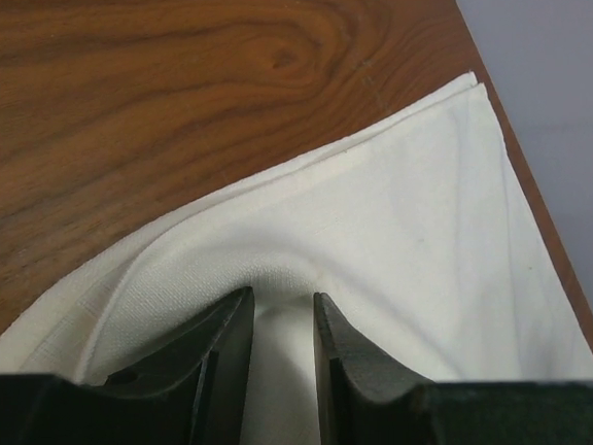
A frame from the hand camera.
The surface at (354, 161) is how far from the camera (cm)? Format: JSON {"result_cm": 21.3}
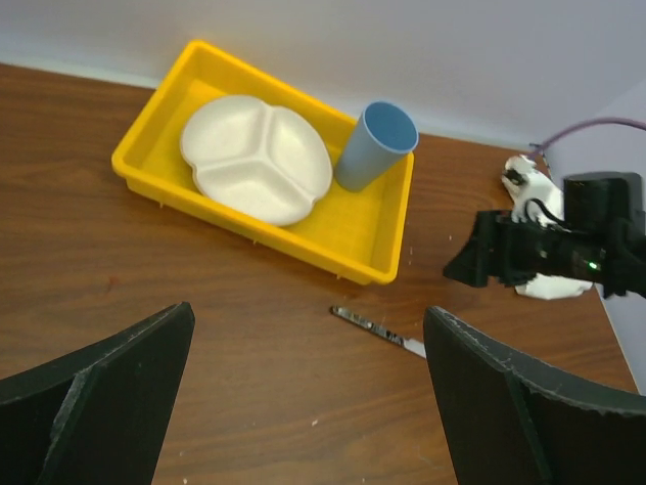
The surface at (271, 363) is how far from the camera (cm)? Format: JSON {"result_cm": 48.1}
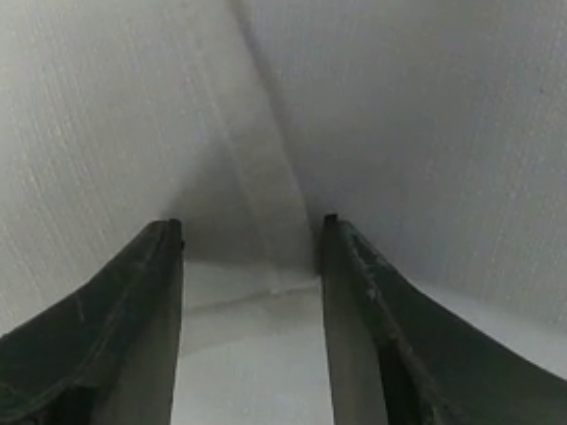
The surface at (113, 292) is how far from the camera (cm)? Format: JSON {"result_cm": 10.6}
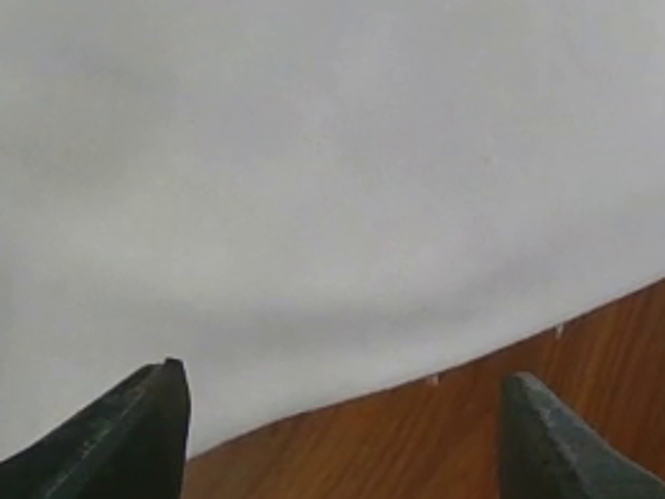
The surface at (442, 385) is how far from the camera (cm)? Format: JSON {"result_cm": 32.4}
